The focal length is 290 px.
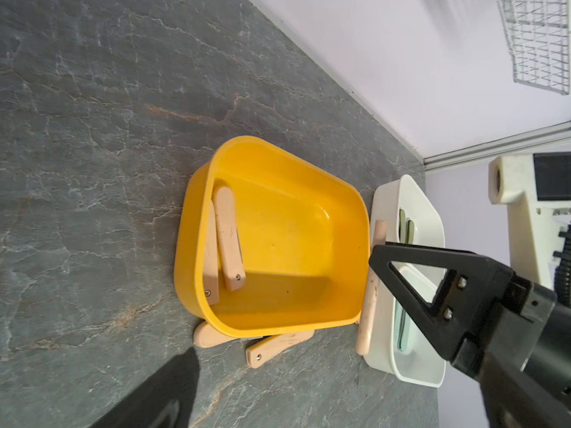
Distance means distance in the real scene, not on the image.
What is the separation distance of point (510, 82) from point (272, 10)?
474 mm

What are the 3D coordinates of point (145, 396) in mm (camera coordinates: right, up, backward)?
(-35, -43, -81)

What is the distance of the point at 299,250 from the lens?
1.285ft

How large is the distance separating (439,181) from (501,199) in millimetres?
726

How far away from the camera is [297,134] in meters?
0.42

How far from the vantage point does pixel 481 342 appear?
5.72 inches

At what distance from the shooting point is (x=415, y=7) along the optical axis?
40.2 cm

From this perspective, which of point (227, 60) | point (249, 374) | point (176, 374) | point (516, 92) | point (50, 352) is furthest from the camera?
point (516, 92)

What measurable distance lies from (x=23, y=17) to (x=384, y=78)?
19.71 inches

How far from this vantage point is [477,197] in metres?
0.73

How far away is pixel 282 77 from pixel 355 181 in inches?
8.15

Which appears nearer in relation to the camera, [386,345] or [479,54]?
[386,345]

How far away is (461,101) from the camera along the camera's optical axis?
579 mm

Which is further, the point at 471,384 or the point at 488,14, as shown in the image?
the point at 471,384

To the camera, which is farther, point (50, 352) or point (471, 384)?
point (471, 384)

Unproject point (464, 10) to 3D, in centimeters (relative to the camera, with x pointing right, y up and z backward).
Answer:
(27.2, 29.0, -39.7)

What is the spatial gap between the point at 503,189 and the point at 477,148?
71.0cm

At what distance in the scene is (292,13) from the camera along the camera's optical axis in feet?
1.42

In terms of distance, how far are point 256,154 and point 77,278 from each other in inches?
6.69

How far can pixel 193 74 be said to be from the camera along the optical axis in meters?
0.32

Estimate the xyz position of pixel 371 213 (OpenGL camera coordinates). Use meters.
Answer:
(0.165, 0.001, -0.531)

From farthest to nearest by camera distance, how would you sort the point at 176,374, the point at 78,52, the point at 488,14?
the point at 488,14 → the point at 78,52 → the point at 176,374

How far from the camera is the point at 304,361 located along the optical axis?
0.38 m
